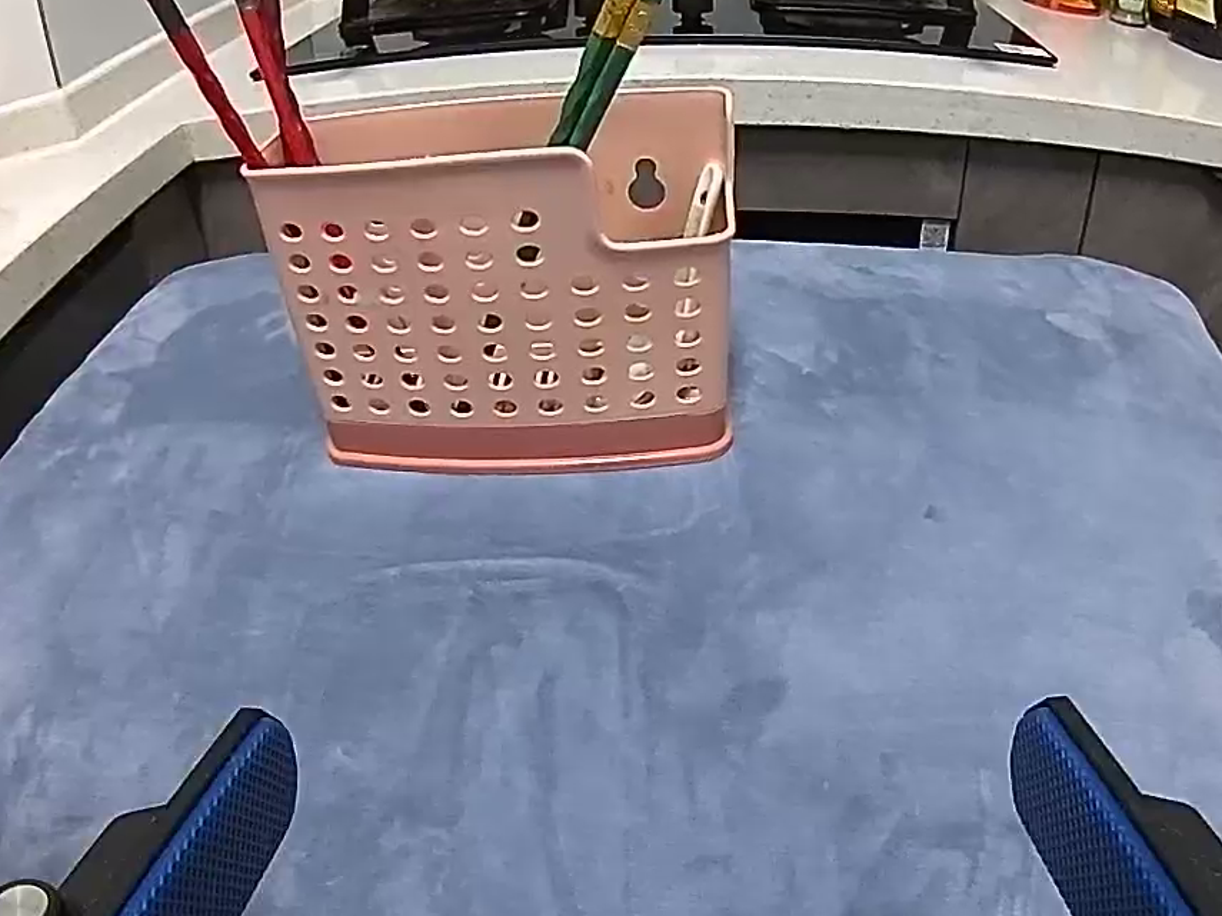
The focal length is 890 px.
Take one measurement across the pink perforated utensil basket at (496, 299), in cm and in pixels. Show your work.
Real span ≈ 16.0 cm
Edges: (483, 100), (512, 471)
Span in the image = √((512 − 483)² + (471 − 100)²) = 372 px
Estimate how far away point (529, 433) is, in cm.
37.5
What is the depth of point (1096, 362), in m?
0.43
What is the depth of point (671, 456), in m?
0.38
